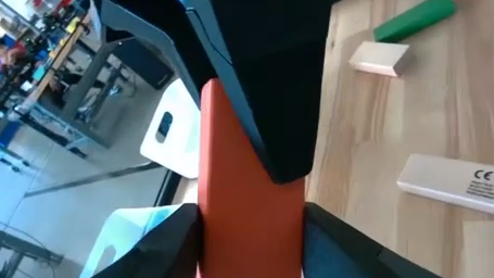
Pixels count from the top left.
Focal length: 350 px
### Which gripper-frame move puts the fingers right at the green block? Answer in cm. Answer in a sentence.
The fingertips need to go 21.3 centimeters right, 7.9 centimeters up and 29.3 centimeters forward.

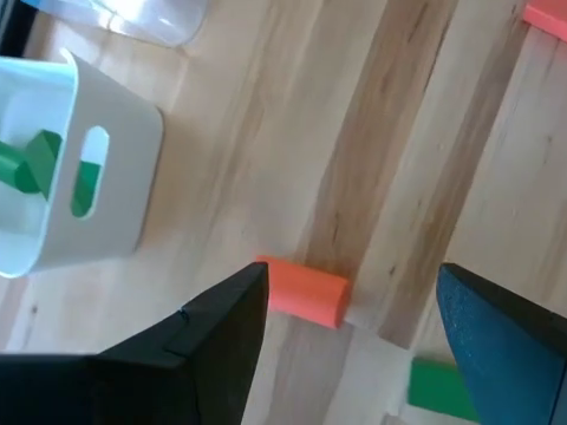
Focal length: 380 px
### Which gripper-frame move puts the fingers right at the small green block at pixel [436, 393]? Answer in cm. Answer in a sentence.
The fingertips need to go 5.0 centimeters right, 10.6 centimeters down and 6.5 centimeters forward.

